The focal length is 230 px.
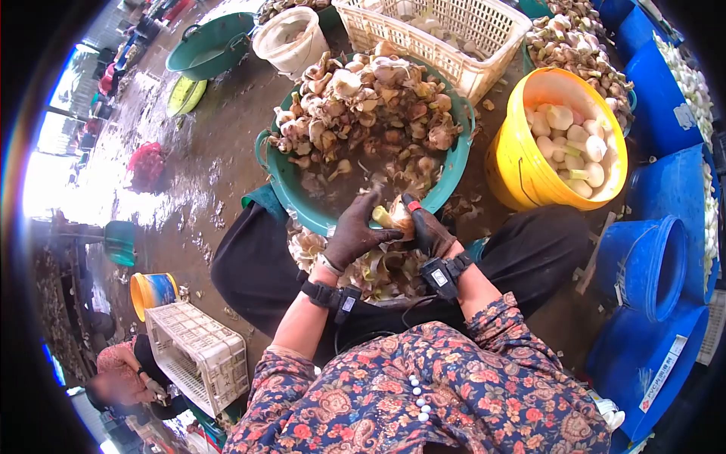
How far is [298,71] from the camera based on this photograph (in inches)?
26.59

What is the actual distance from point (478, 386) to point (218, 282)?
0.463 meters

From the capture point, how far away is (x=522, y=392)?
147 mm

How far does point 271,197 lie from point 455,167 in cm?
48.0

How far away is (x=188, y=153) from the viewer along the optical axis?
89.7 cm

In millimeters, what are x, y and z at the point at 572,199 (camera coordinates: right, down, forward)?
(348, -55, 321)

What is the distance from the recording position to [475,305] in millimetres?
342

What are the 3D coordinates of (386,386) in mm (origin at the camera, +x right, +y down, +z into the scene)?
(4, 154, 194)

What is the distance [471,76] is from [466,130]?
0.149 meters

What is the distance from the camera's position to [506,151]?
0.443 m

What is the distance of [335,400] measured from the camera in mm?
183

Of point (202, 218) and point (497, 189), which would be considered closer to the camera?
point (497, 189)

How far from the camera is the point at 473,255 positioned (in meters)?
0.463

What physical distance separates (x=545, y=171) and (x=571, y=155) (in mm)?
182

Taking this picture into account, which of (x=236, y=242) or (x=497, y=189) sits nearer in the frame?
(x=236, y=242)

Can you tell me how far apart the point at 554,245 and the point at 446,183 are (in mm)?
297

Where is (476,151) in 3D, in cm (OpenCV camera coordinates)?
(29.8, -24.8, 66.6)

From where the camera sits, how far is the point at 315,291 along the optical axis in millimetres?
345

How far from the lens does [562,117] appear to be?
0.357 metres

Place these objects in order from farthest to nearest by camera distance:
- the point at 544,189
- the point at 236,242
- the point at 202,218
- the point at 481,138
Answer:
1. the point at 202,218
2. the point at 481,138
3. the point at 236,242
4. the point at 544,189

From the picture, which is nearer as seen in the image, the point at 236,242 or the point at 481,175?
the point at 236,242

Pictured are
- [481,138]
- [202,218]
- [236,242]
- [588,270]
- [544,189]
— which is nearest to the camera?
[544,189]

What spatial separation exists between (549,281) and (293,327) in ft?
1.402
